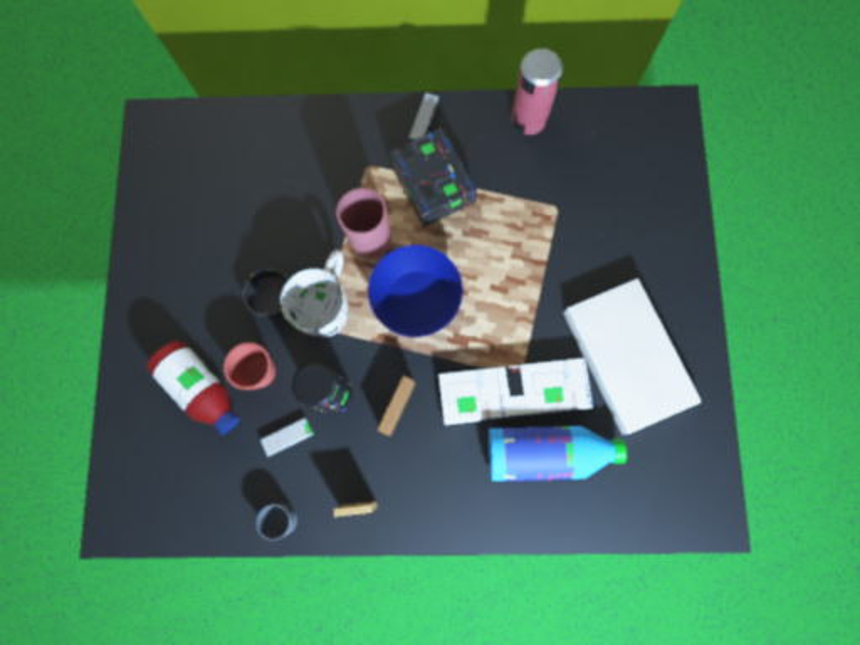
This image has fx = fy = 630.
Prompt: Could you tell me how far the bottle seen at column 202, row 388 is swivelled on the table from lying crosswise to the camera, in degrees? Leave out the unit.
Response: 45

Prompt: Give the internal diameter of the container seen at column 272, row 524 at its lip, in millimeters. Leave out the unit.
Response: 40

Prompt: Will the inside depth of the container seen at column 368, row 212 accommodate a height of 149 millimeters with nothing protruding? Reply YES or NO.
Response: NO

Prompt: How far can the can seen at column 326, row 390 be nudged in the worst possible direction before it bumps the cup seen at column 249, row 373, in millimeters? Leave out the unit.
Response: 52

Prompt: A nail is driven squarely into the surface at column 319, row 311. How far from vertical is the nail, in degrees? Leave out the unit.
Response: 0

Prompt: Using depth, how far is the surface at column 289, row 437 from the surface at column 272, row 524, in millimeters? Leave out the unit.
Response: 113

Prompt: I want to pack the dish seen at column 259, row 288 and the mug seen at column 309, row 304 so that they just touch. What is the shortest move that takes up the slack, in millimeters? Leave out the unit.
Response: 7

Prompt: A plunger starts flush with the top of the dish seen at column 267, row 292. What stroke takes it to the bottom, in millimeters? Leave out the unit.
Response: 24

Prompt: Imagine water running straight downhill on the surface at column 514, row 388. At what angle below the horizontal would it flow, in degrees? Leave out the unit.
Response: 0

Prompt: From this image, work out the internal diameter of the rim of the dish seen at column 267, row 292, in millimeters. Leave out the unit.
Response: 63

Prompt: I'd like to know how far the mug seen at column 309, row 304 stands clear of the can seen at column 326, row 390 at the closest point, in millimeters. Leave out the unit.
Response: 48

